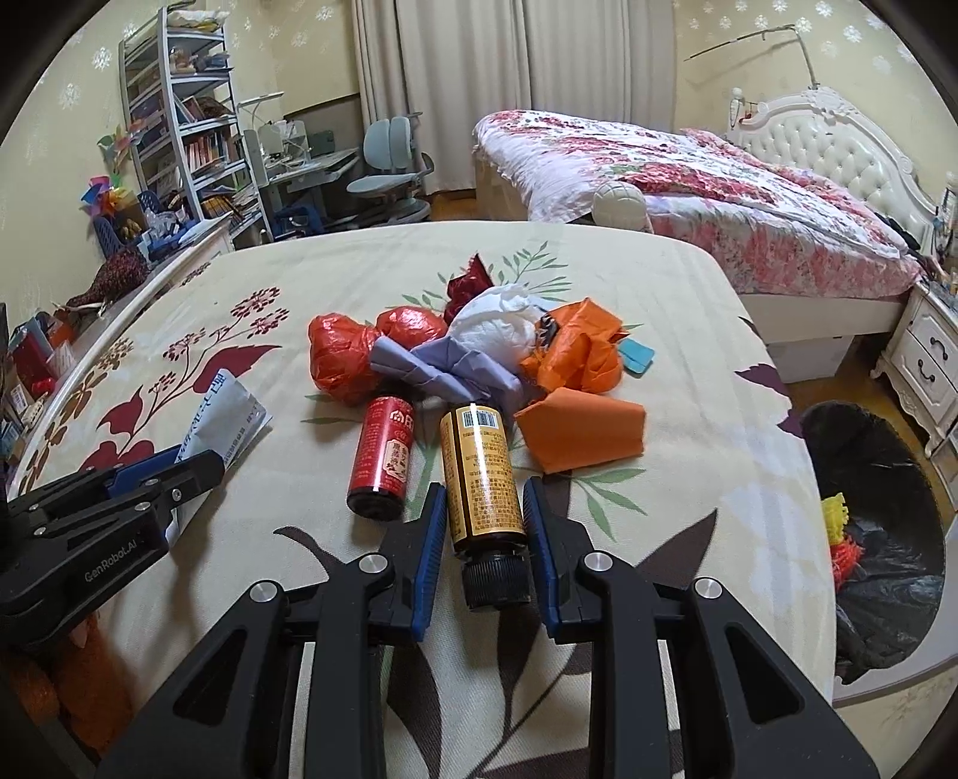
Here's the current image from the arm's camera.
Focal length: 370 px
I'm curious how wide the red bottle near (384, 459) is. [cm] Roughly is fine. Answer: 2 centimeters
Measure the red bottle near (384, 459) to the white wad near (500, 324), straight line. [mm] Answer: 82 millimeters
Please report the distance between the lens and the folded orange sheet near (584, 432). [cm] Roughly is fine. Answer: 15 centimeters
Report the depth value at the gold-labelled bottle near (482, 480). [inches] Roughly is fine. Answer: 4 inches
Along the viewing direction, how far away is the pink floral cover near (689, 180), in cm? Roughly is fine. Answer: 56 centimeters
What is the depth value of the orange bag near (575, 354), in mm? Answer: 152 millimeters
